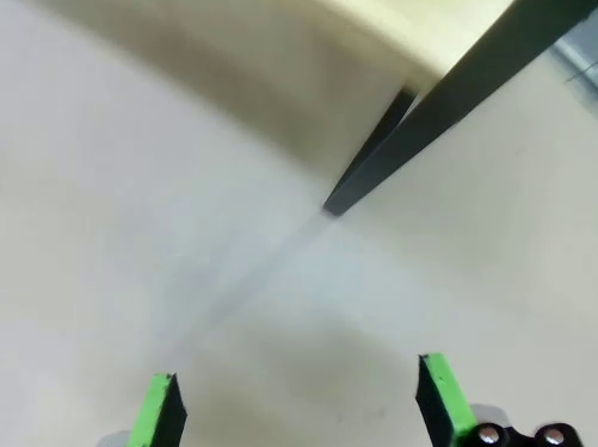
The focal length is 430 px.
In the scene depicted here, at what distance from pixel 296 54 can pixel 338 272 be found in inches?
5.72

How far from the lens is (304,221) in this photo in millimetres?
252

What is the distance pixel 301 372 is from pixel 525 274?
16.7cm

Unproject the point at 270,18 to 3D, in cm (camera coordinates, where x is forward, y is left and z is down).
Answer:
(27.4, 1.9, -14.2)

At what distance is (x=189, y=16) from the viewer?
0.265m

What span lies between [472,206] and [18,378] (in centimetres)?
31.0

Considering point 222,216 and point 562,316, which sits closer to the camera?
point 222,216

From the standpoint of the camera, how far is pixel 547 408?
25.5 cm

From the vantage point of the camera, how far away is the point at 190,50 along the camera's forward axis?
26.1cm

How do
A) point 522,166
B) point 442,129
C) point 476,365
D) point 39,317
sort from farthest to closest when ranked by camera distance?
point 522,166, point 476,365, point 39,317, point 442,129

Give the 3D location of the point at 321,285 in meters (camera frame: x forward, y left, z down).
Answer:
(0.247, -0.013, 0.036)

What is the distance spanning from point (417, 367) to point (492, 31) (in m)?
0.215

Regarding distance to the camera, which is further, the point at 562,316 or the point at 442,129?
the point at 562,316

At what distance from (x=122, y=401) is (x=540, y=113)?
357mm

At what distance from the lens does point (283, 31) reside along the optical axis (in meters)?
0.273

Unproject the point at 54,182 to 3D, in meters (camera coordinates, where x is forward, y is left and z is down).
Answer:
(0.233, 0.150, -0.026)

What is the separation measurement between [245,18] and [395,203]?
0.527 ft

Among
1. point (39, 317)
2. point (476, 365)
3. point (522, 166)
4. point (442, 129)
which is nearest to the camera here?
point (442, 129)

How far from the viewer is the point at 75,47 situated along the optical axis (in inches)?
9.84

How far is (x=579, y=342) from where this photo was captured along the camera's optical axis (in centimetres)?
26.7

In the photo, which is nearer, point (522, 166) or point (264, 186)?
point (264, 186)

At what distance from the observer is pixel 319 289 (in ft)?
0.807

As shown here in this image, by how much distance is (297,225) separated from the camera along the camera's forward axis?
0.251m
